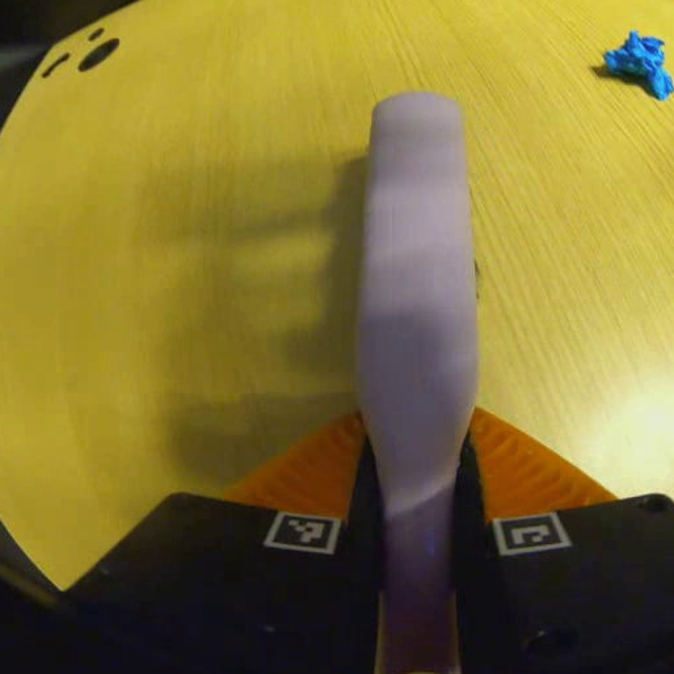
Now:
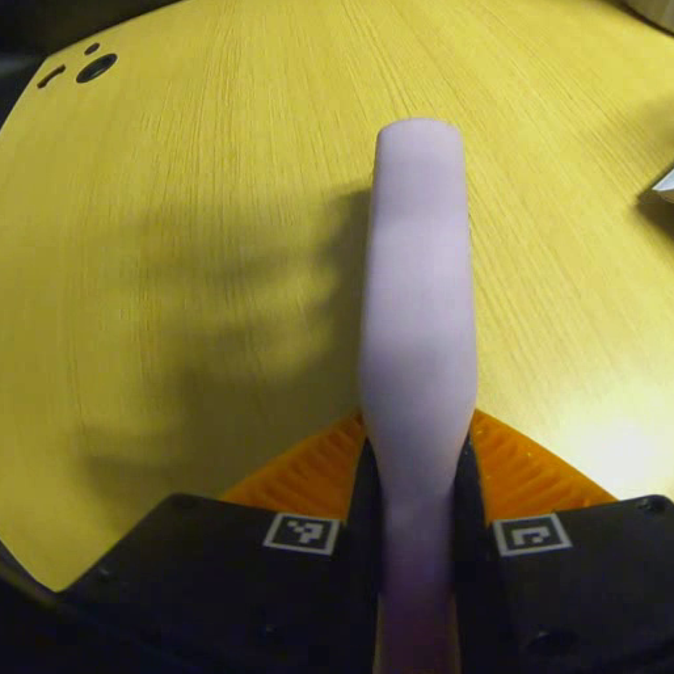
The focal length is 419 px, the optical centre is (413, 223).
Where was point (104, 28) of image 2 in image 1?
[107, 13]
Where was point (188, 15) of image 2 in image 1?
out of view
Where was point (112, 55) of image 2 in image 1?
[115, 40]
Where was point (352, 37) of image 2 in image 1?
[367, 12]
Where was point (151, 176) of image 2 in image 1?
[147, 173]
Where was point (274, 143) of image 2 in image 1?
[279, 134]
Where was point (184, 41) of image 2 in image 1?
[187, 23]
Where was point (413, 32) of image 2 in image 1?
[436, 5]
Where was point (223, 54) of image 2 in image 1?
[227, 35]
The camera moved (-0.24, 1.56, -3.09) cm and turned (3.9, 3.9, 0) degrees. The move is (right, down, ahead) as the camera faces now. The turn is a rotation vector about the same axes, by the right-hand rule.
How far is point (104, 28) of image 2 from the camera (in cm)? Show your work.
Same point in image 1: (107, 13)
Lens distortion: too large to triangulate
Estimated depth ≈ 36.5 cm
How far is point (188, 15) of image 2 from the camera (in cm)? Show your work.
Same point in image 1: out of view, so can't triangulate
Estimated depth ≈ 35.9 cm
